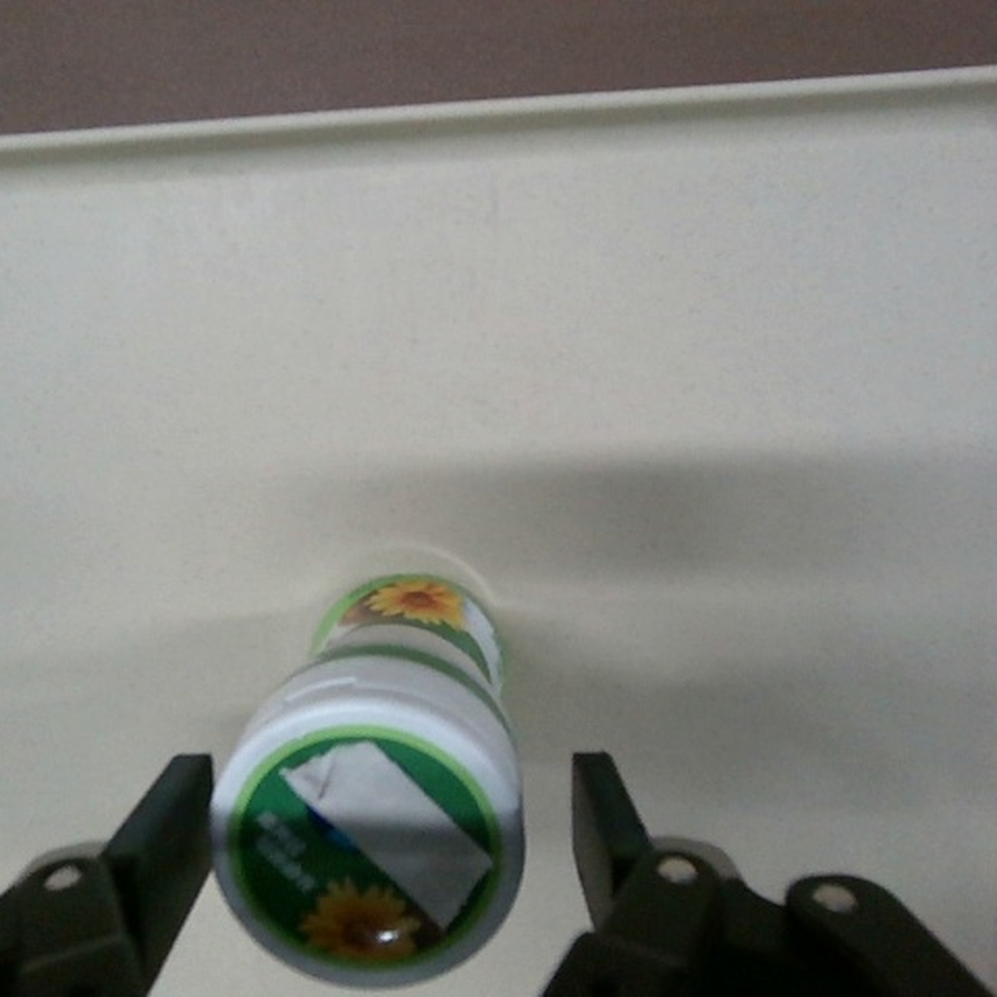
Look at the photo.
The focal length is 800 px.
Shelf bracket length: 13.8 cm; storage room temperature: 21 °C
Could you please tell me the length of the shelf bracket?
13.8 cm
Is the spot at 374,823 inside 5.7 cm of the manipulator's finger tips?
Yep
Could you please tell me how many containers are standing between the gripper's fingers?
One container
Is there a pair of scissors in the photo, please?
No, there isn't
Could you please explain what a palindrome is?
A palindrome is a word or phrase that reads the same forwards and backwards.
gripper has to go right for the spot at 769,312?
Yep
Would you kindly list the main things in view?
A white and green container, black gripper fingers, a pale surface
